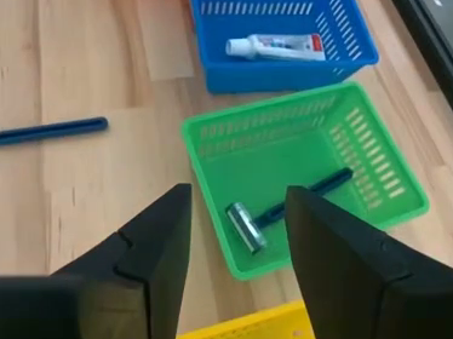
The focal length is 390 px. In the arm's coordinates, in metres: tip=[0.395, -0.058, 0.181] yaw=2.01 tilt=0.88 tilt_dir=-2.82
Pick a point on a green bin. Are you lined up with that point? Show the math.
Green bin: at (271, 164)
Where the gripper would land if lowered straight down: (187, 291)
Error right in the image: about 0.068 m
Error up in the image: about 0.101 m
Image right, in the arm's axes = (cos(yaw), sin(yaw)) = (cos(2.01), sin(2.01)) = (-0.425, 0.905)
Image up, in the arm's axes = (-sin(yaw), cos(yaw)) = (-0.905, -0.425)
Move = error right * image right + error up * image up = 0.068 * (-0.425, 0.905) + 0.101 * (-0.905, -0.425) = (-0.120, 0.019) m
Goal = tip + move = (0.395, -0.058) + (-0.120, 0.019) = (0.275, -0.039) m
Length of the move = sqrt((-0.120)^2 + 0.019^2) = 0.121 m
Lined up (within 0.02 m)? 0.121 >= 0.02, so no
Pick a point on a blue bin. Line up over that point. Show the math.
Blue bin: at (292, 13)
Where the gripper would land if lowered straight down: (187, 291)
Error right in the image: about 0.101 m
Error up in the image: about 0.270 m
Image right, in the arm's axes = (cos(yaw), sin(yaw)) = (cos(2.01), sin(2.01)) = (-0.425, 0.905)
Image up, in the arm's axes = (-sin(yaw), cos(yaw)) = (-0.905, -0.425)
Move = error right * image right + error up * image up = 0.101 * (-0.425, 0.905) + 0.270 * (-0.905, -0.425) = (-0.287, -0.023) m
Goal = tip + move = (0.395, -0.058) + (-0.287, -0.023) = (0.108, -0.081) m
Length of the move = sqrt((-0.287)^2 + (-0.023)^2) = 0.288 m
Lined up before moving (within 0.02 m)? 0.288 >= 0.02, so no
